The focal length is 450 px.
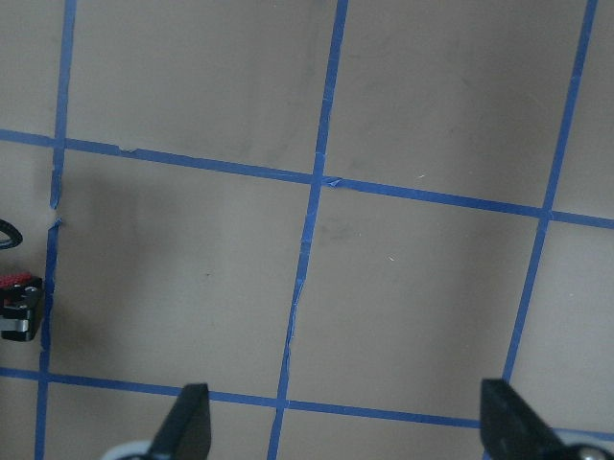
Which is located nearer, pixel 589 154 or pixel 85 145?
pixel 85 145

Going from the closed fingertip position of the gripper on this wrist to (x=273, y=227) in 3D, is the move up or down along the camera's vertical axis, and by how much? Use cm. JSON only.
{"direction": "up", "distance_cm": 6.2}

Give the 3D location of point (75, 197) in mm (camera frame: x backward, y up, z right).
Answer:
(-423, 32, -221)

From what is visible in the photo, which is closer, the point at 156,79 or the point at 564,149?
the point at 156,79

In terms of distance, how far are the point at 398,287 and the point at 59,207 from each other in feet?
1.12

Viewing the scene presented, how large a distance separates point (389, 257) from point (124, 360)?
0.29 metres

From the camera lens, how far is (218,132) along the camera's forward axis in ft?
1.38

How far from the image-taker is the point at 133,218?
1.411ft

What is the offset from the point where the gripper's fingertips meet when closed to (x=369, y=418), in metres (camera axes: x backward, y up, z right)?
(-0.322, -0.145, 0.054)

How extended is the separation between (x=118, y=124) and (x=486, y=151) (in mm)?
354

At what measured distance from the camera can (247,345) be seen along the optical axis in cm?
46.0

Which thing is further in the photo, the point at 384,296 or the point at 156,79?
the point at 384,296

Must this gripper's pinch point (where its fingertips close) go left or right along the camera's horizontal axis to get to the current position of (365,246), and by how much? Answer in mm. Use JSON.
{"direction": "right", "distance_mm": 45}

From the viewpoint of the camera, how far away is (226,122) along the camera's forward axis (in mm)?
420

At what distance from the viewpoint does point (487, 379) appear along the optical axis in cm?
48.3

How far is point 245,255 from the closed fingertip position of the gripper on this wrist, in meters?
0.29

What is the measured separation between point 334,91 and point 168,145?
165mm

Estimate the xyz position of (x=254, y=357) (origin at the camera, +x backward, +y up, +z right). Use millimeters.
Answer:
(-463, -131, -56)

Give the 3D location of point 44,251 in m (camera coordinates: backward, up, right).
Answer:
(-0.430, -0.019, -0.255)

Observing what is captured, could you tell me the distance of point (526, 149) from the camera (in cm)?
44.2

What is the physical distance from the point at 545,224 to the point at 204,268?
349 millimetres

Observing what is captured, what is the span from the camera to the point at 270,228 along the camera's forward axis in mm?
440

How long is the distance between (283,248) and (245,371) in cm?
13.7

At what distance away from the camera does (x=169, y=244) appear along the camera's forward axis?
0.44 m

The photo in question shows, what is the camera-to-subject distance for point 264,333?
0.46m
